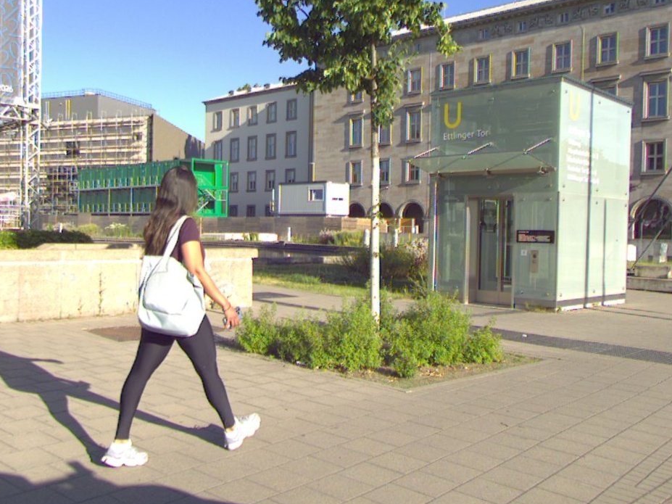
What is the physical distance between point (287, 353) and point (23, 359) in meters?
2.72

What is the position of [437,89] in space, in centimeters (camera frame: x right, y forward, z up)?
(210, 1551, 331)

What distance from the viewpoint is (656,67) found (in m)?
56.1

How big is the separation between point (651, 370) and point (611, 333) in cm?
278

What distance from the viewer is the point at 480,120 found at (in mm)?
14895

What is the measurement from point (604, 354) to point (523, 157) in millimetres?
6067

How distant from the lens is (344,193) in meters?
64.5

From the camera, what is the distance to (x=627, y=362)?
8514mm

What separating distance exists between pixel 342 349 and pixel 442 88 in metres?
9.40

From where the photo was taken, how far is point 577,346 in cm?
936

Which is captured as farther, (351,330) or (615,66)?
(615,66)

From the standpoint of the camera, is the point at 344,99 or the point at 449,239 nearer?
the point at 449,239

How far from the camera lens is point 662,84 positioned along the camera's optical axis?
5624 cm

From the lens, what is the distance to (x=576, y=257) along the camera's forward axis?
14350mm

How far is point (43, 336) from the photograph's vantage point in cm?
789

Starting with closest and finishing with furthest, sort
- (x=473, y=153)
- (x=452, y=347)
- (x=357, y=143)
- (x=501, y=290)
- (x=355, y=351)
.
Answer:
(x=355, y=351), (x=452, y=347), (x=473, y=153), (x=501, y=290), (x=357, y=143)

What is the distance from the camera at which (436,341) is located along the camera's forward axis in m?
7.80

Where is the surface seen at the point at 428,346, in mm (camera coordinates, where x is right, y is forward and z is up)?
(943, 7710, -954)

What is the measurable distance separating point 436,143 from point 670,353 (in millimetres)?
7442

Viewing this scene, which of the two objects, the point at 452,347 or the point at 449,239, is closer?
the point at 452,347

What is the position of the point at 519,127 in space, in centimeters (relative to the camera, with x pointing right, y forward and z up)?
(347, 1435, 231)

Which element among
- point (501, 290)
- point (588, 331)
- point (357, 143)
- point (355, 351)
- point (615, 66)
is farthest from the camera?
point (357, 143)

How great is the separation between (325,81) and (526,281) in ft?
24.2
